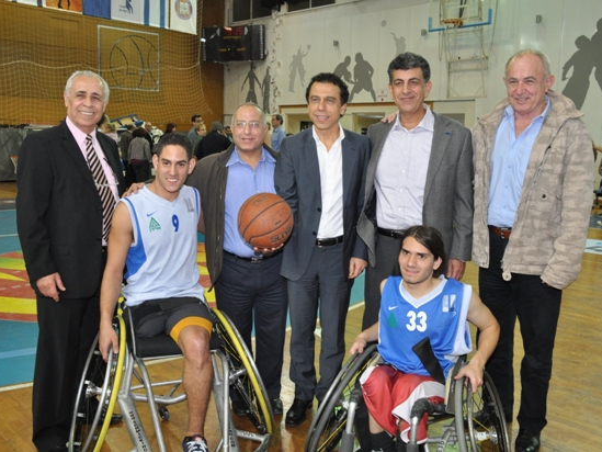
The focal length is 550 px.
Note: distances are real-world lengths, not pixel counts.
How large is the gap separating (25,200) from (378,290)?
1.62m

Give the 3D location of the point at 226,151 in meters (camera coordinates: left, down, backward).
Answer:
(0.37, -0.37, -2.75)

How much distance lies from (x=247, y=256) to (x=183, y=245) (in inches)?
13.2

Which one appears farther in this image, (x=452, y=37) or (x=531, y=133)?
(x=452, y=37)

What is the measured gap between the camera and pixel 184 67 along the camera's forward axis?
16825mm

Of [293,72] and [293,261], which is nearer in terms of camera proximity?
[293,261]

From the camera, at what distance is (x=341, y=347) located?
8.95 ft

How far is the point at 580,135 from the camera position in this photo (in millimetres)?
2316

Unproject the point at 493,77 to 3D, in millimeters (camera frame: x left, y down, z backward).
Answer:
(-4255, -3276, -12090)

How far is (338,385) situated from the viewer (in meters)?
2.07

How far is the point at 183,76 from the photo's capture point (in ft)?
55.4

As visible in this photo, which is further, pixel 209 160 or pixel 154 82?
pixel 154 82

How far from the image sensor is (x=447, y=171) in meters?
2.52

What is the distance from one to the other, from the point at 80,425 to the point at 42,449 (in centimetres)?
18

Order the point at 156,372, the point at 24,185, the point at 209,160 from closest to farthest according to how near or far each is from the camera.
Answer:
the point at 24,185 < the point at 209,160 < the point at 156,372

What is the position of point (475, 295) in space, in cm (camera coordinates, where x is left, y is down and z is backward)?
(-69, 28, -218)

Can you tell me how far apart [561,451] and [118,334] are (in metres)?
2.09

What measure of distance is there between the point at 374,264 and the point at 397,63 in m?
0.95

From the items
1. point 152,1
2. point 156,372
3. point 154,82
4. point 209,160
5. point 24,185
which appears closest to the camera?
point 24,185

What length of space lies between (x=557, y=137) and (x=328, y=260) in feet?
3.76

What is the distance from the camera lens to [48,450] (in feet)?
7.79

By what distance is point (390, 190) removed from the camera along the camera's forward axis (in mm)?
2604

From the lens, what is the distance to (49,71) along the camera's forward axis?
46.3ft
